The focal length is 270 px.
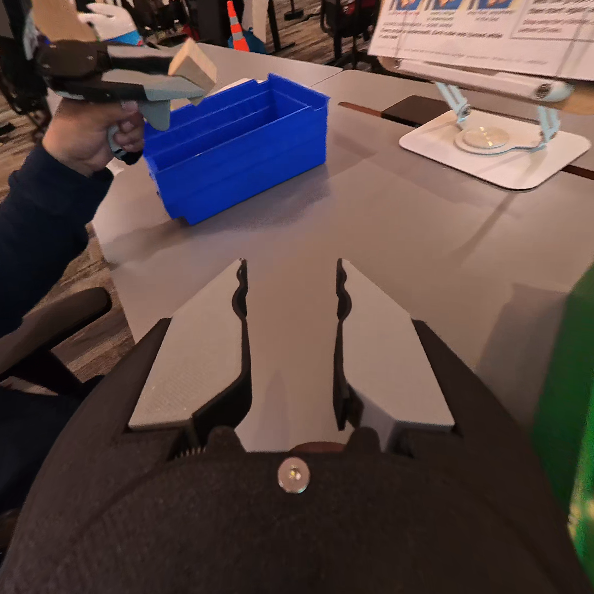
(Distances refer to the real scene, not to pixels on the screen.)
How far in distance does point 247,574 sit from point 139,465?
0.029 meters

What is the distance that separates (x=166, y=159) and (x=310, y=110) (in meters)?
0.300

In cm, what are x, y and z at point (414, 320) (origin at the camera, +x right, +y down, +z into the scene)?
(4.0, 0.7, 9.3)

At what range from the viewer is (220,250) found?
15.64 inches

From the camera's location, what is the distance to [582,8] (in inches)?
9.13

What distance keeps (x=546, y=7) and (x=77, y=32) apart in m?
1.895

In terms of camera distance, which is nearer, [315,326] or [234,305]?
[234,305]

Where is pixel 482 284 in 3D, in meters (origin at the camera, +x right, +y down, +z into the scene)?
(0.198, -0.015, 0.294)

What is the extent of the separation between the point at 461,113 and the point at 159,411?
0.605 meters

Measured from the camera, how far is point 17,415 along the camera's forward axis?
0.312m

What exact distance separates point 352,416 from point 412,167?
46.4 centimetres

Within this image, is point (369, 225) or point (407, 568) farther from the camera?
point (369, 225)

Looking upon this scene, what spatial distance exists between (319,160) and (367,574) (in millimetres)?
516

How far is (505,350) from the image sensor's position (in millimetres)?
253

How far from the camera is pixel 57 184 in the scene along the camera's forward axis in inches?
12.96

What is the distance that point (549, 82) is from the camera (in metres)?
0.257

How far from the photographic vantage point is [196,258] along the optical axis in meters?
0.395

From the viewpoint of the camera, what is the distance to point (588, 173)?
14.22 inches

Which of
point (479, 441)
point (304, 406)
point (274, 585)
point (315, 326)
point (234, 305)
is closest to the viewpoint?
point (274, 585)

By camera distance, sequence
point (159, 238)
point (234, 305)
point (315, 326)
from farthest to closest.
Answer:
point (159, 238) → point (315, 326) → point (234, 305)

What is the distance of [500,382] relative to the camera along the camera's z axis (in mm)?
239

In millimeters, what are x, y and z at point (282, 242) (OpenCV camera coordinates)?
(-21, -79, 385)
